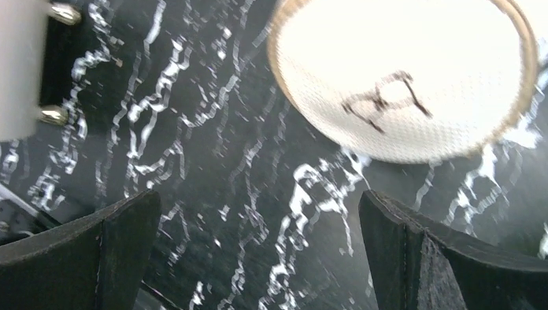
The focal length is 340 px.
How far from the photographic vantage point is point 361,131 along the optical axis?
0.26m

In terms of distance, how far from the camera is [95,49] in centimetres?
41.6

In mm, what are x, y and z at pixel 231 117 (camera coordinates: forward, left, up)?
(349, 43, 38)

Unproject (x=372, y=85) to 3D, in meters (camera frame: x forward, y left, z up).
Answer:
(0.215, -0.062, 0.044)

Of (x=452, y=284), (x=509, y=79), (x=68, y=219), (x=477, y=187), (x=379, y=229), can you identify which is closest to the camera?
(x=452, y=284)

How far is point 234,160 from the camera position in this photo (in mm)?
351

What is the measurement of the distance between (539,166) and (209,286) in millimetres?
324

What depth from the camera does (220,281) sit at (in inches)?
14.39

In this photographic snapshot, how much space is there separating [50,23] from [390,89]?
1.475ft

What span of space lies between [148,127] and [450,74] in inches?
12.48

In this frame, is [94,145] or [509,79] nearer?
[509,79]

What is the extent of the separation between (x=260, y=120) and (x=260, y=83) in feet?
0.12

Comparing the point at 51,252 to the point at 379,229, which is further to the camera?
the point at 379,229

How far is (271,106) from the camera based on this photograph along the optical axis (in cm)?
33.2

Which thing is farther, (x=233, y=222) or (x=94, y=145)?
(x=94, y=145)

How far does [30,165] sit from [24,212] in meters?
0.07

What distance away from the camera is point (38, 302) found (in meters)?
0.07

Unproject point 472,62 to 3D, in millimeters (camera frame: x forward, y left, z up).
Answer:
(176, -103, 48)

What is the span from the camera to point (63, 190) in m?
0.45

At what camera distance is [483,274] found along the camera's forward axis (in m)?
0.06

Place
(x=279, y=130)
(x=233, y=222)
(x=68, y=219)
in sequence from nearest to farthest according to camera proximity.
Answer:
(x=279, y=130)
(x=233, y=222)
(x=68, y=219)

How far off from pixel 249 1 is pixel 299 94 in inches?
5.33

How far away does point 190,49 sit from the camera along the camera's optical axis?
36.4cm
